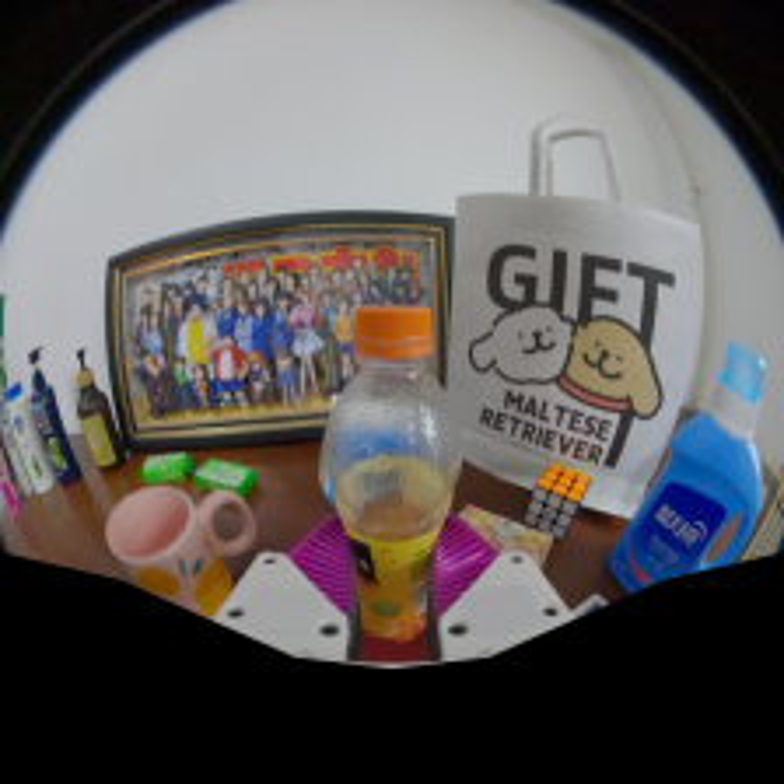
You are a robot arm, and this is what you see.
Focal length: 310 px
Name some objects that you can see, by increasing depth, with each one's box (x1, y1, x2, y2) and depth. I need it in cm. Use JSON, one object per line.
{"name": "rubik's cube", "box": [525, 462, 592, 539], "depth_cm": 26.1}
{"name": "white gift bag", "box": [448, 122, 704, 518], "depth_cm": 26.9}
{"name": "green packet", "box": [192, 458, 256, 497], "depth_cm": 34.1}
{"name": "green packet", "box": [140, 452, 192, 483], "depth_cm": 34.7}
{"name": "framed group photo", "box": [105, 214, 455, 448], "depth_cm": 41.1}

